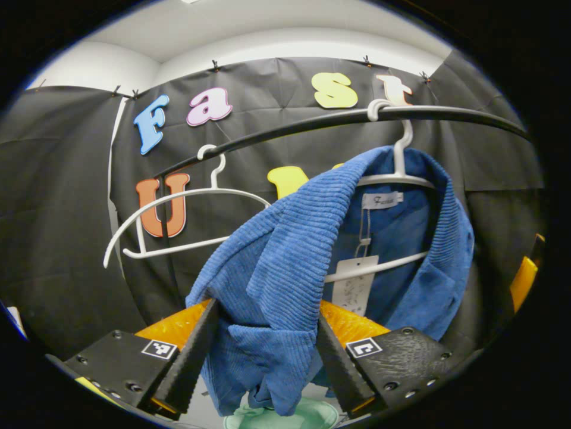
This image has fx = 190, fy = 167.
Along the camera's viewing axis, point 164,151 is 24.9 inches out.
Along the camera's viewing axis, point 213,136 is 24.4 inches out.
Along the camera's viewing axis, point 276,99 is 23.1 inches out.
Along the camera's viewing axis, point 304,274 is 3.8 inches out.
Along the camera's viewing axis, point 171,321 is 3.1 inches out.
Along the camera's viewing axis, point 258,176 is 25.1 inches out.
